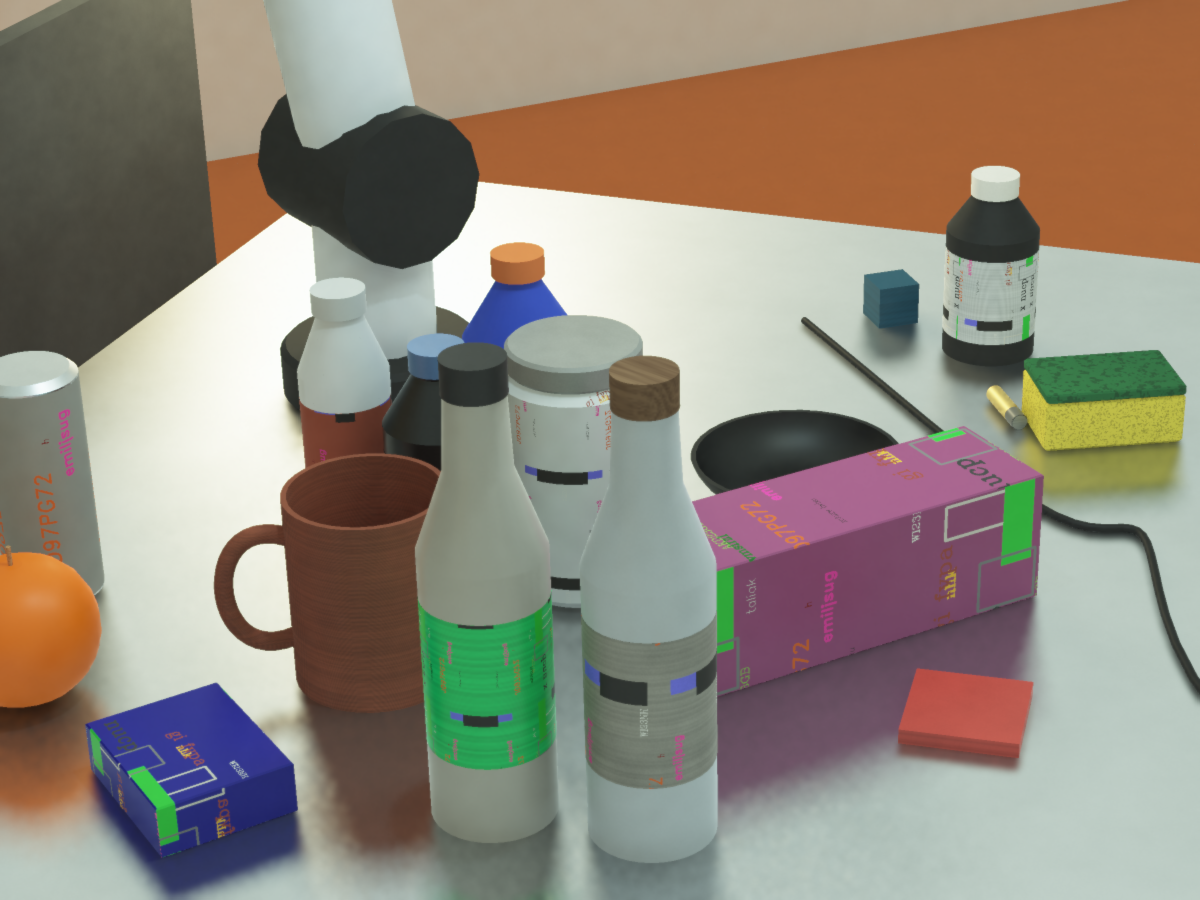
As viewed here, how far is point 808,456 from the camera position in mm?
1491

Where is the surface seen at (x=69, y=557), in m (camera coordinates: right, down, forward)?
(-0.283, 0.057, 1.347)

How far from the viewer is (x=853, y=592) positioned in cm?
128.4

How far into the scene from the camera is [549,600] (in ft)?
3.704

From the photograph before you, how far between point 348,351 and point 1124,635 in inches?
17.14

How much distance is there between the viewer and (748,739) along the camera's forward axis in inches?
48.48

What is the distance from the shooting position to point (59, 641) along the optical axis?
4.071 ft

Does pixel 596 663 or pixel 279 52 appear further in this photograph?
pixel 279 52

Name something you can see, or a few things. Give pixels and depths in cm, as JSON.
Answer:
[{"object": "bottle", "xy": [649, 635], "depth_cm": 108.9}]

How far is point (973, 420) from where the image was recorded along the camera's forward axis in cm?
154.6

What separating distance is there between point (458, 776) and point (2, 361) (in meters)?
0.367

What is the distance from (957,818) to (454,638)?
0.824ft

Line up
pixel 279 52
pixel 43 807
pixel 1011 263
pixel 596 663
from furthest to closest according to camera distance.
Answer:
pixel 1011 263, pixel 279 52, pixel 43 807, pixel 596 663

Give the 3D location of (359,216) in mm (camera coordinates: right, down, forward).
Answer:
(-142, -138, 1492)

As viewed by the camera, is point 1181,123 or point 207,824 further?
point 1181,123

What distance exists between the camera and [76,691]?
128.7 cm

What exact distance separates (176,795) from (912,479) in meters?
0.417

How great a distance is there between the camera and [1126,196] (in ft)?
14.139
